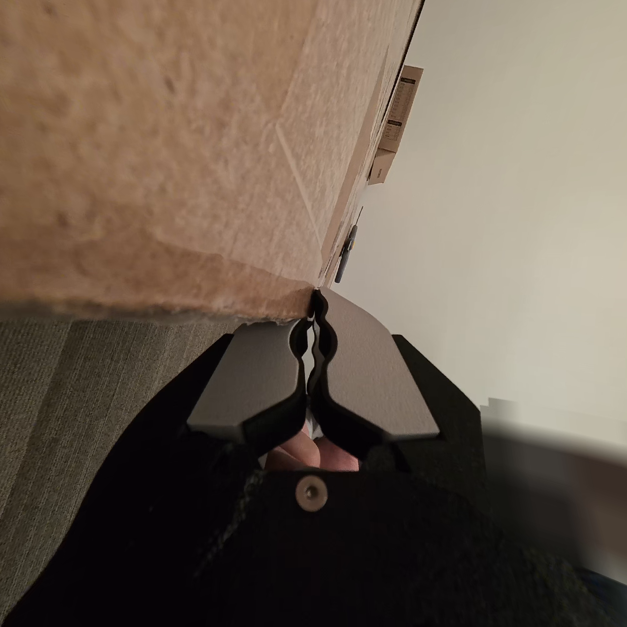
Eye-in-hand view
Question: What's the camera's distance to the surface at (448, 288)? Answer in metres. Round it.
Answer: 1.3

Question: What's the camera's distance to the surface at (420, 130)? Answer in metres. Round it.
Answer: 1.3

Question: What's the camera's distance to the surface at (101, 371)? Answer in metres. Round it.
Answer: 0.5

